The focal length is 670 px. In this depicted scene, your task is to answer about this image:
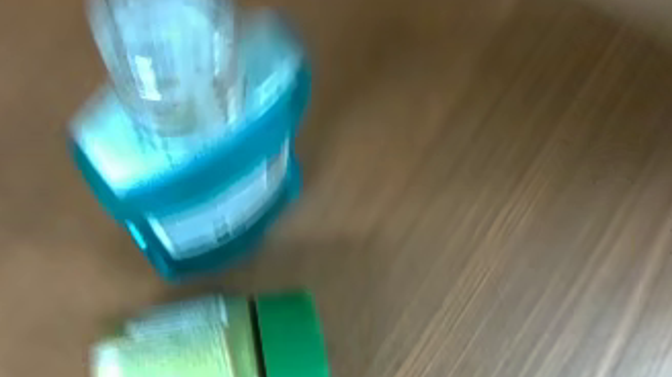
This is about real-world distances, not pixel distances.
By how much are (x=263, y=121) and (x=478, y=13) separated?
19.7 centimetres

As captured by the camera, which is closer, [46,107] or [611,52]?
[46,107]

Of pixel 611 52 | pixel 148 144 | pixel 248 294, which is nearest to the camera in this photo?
pixel 148 144

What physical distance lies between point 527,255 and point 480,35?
4.59 inches

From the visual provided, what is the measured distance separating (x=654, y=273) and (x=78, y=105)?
29.0 cm

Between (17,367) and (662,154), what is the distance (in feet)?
1.069

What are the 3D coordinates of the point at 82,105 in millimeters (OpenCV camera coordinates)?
(-124, -40, 323)

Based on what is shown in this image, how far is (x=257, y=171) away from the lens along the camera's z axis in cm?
22.8

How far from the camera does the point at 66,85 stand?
12.80 inches

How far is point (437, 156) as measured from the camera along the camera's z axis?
33.1 cm

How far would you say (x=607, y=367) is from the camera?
0.307 metres

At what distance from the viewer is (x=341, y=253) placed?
312 mm

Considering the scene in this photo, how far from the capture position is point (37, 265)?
0.974 feet

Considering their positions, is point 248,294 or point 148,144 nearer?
point 148,144

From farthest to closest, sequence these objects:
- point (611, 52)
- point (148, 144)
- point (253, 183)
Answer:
point (611, 52), point (253, 183), point (148, 144)

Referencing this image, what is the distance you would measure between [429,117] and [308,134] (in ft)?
0.200

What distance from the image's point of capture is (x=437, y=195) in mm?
325

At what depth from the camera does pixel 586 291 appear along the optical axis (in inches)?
12.49

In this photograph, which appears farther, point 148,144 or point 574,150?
point 574,150

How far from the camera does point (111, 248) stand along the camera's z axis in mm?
302

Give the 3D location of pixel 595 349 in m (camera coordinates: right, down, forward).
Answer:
(0.120, 0.075, 0.309)

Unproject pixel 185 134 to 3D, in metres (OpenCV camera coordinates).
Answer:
(-0.043, -0.015, 0.189)

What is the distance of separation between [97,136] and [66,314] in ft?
0.442
